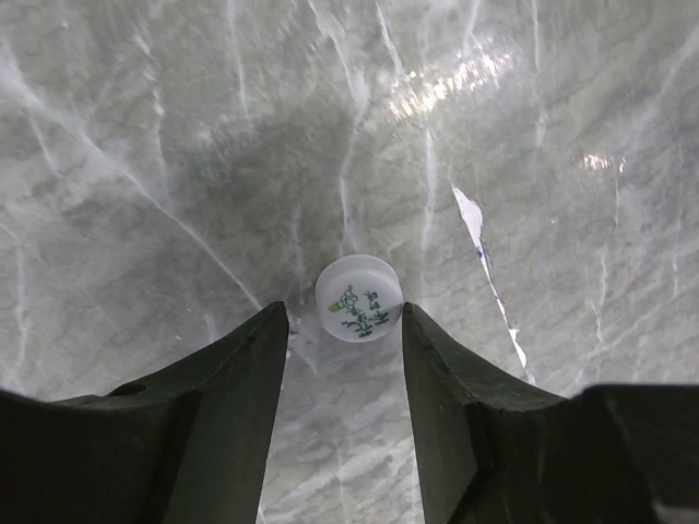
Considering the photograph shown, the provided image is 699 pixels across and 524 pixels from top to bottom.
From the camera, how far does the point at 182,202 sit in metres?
0.135

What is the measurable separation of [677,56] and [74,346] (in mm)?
223

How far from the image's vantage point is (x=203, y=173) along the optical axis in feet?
0.431

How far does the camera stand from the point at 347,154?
13.3cm

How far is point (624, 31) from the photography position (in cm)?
12.6

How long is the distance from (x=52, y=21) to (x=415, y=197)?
0.365 ft

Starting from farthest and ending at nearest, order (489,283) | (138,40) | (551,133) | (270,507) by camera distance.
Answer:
1. (270,507)
2. (489,283)
3. (551,133)
4. (138,40)

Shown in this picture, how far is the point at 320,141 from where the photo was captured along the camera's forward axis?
0.429 feet

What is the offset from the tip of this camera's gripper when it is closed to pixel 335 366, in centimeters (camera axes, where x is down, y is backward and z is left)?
(2.4, -2.1, 0.3)

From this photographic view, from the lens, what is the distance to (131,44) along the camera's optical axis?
11.4cm

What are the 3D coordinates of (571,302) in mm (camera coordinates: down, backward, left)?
(17, -168, -84)

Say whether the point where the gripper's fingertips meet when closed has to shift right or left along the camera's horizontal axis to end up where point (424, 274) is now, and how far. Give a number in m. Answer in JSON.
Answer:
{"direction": "right", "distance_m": 0.029}

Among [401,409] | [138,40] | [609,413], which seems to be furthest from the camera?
[401,409]

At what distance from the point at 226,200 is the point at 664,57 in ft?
0.467

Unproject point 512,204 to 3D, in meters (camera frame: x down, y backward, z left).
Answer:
(-0.019, -0.147, -0.053)

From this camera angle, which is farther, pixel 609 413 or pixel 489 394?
pixel 489 394

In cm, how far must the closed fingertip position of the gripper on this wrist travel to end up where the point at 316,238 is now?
2.7

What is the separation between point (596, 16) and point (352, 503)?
0.222m

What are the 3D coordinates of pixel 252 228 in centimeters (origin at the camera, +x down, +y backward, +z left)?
(-1.0, -14.1, 3.4)

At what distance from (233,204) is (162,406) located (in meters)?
0.086

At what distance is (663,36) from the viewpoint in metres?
0.127

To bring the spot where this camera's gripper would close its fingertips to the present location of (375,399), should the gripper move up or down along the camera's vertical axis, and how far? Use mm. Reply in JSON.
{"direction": "down", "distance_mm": 40}

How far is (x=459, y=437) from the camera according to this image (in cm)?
6.0

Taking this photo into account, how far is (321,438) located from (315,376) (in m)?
0.036

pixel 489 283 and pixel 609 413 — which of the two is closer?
pixel 609 413

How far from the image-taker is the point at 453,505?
73mm

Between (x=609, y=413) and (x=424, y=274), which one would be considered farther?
(x=424, y=274)
